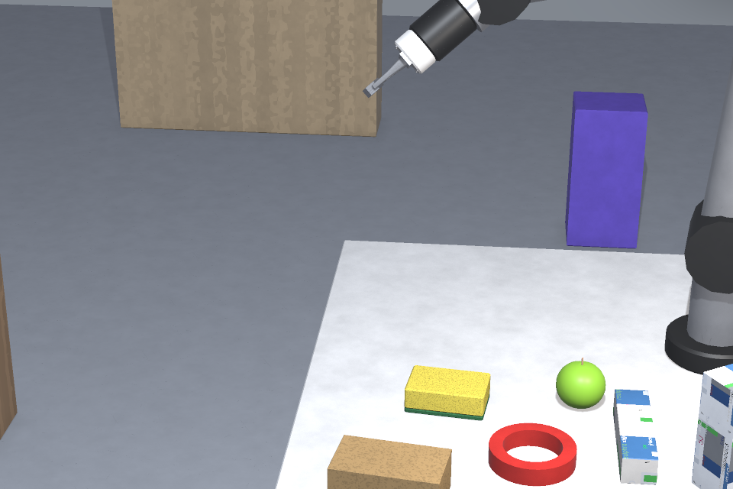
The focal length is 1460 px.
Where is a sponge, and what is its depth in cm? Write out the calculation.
Pixel: (447, 393)
Edge pixels: (405, 388), (489, 397)
Span in the image = √((489 − 405)² + (397 − 388)²) = 84 px
True span ≈ 11.2 cm
Distance = focal length × true span ÷ span in the image = 1460 × 11.2 ÷ 84 = 194.7 cm
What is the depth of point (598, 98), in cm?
411.5
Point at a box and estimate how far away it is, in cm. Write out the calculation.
Pixel: (635, 437)
Edge pixels: (615, 439), (654, 435)
Span in the image = √((654 − 615)² + (439 − 435)²) = 39 px
True span ≈ 5.0 cm
Distance = focal length × true span ÷ span in the image = 1460 × 5.0 ÷ 39 = 187.2 cm
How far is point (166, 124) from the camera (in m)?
5.084
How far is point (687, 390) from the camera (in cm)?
202.7
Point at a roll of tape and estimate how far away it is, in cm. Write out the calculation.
Pixel: (531, 469)
Edge pixels: (489, 451), (576, 457)
Span in the image = √((576 − 489)² + (457 − 451)²) = 87 px
True span ≈ 10.8 cm
Distance = focal length × true span ÷ span in the image = 1460 × 10.8 ÷ 87 = 181.2 cm
